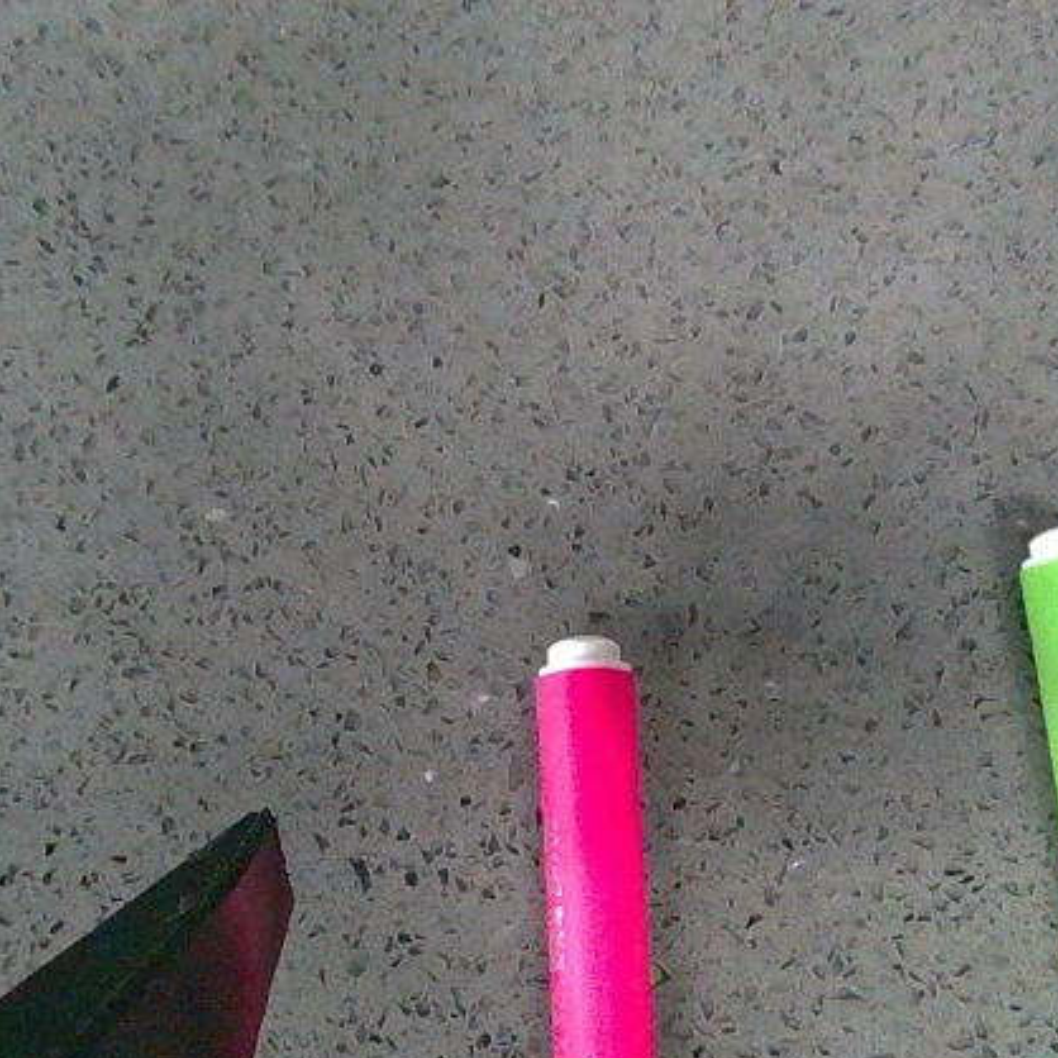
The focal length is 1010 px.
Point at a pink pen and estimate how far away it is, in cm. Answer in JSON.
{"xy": [583, 689], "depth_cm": 15.2}
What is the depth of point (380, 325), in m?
0.179
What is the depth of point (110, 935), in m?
0.080
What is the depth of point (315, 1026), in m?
0.156
